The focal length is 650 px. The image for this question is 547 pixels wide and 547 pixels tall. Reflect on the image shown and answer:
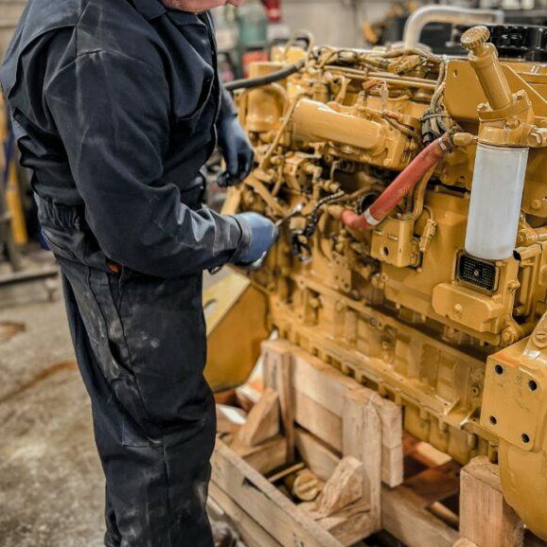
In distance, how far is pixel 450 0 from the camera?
25.9 ft

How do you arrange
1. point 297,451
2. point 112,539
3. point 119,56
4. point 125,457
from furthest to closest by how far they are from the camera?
1. point 297,451
2. point 112,539
3. point 125,457
4. point 119,56

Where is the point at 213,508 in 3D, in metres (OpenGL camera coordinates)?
(-0.22, -0.86, -2.45)

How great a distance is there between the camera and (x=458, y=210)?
1.68 metres

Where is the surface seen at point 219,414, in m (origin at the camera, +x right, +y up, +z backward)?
(-0.22, -0.57, -2.72)

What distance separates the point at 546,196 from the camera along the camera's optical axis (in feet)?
4.81

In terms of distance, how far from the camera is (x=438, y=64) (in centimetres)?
182

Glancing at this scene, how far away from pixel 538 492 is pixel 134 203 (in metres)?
1.10

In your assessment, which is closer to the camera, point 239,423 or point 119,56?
point 119,56

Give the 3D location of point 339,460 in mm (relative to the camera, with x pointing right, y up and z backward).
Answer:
(226, -637, -2259)

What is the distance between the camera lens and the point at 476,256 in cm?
146

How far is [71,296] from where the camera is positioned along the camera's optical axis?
1.78 metres

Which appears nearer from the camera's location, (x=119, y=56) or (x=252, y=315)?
(x=119, y=56)

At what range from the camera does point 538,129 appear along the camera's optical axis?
1.33m

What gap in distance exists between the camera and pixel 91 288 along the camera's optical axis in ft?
5.26

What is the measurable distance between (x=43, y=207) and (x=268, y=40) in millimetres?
5369

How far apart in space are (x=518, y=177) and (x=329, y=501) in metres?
1.22

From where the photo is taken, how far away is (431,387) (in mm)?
1947

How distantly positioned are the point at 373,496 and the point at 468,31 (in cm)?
144

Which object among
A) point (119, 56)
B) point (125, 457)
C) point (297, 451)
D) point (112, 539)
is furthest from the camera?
point (297, 451)

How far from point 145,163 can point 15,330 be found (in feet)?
9.93

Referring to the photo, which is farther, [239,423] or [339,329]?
[239,423]

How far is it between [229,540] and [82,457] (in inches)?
33.6
